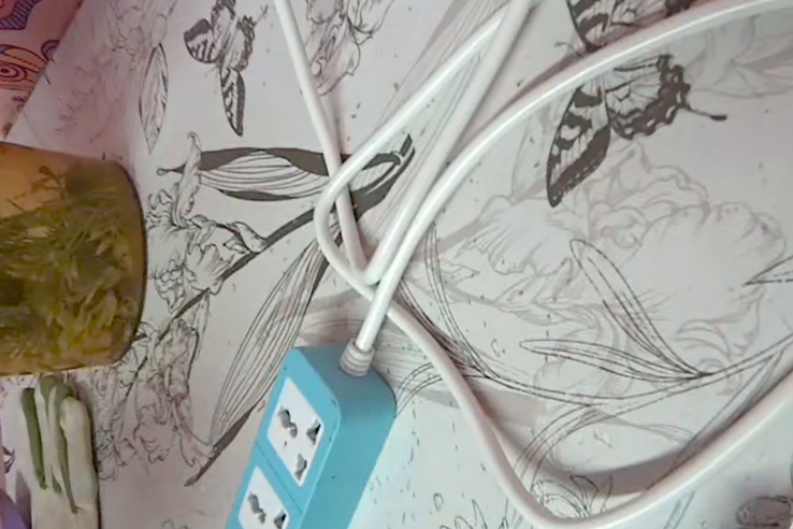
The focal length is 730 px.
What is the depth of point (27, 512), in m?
0.681
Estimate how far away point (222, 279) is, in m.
0.431
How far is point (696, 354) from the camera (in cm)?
22.7
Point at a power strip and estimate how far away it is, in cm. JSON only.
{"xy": [329, 415], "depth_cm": 30.8}
